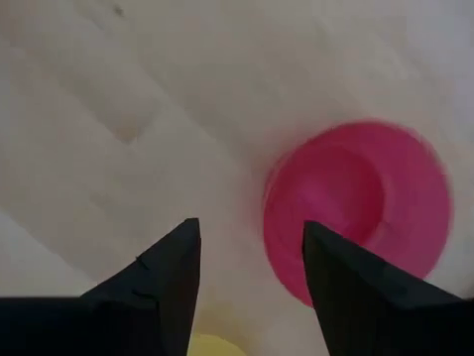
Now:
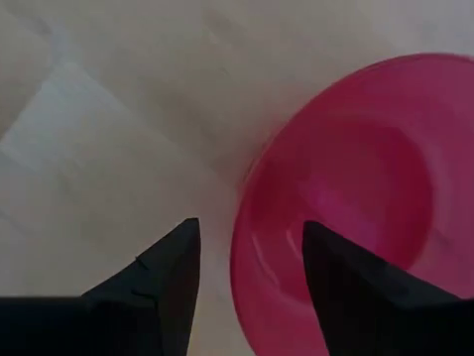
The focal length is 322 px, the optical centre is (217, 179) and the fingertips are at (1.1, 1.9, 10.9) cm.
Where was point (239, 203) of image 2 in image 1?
[265, 198]
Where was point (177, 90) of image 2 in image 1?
[228, 117]
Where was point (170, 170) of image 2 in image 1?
[221, 166]
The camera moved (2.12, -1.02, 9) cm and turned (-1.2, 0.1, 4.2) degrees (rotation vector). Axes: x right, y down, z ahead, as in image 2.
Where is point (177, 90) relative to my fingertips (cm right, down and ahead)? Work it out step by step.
Same point in image 1: (228, 117)
Lens distortion: small
Corrected for the turn = (228, 117) rotated by (1.2, -0.1, -4.2) degrees = (223, 109)
Shift in x = 223 - 177 = 46 px
Pixels from centre = 223 - 217 = 6 px
Depth = (focal length · move right - pixels from centre · move ahead) / shift = (322 · 2.12 - 6 · 9) / 46 = (682.64 - 54) / 46 = 628.64 / 46 = 13.7 cm
Right of the camera = (x - centre x) · depth / focal length = (177 - 217) · 13.7 / 322 = -1.7 cm
Down from the camera = (y - centre y) · depth / focal length = (90 - 179) · 13.7 / 322 = -3.8 cm
From the fingertips = (right, down, depth) - fingertips = (-1.7, -3.8, 13.7) - (1.1, 1.9, 10.9) = (-2.8, -5.7, 2.8) cm
Between the fingers? no
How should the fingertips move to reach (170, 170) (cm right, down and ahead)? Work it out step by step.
Same point in image 1: (221, 166)
Lens distortion: small
Corrected for the turn = (221, 166) rotated by (1.2, -0.1, -4.2) degrees = (219, 159)
Shift in x = 219 - 170 = 49 px
Pixels from centre = 219 - 217 = 2 px
Depth = (focal length · move right - pixels from centre · move ahead) / shift = (322 · 2.12 - 2 · 9) / 49 = (682.64 - 18) / 49 = 664.64 / 49 = 13.6 cm
Right of the camera = (x - centre x) · depth / focal length = (170 - 217) · 13.6 / 322 = -2.0 cm
Down from the camera = (y - centre y) · depth / focal length = (170 - 179) · 13.6 / 322 = -0.4 cm
From the fingertips = (right, down, depth) - fingertips = (-2.0, -0.4, 13.6) - (1.1, 1.9, 10.9) = (-3.1, -2.3, 2.7) cm
Between the fingers? no
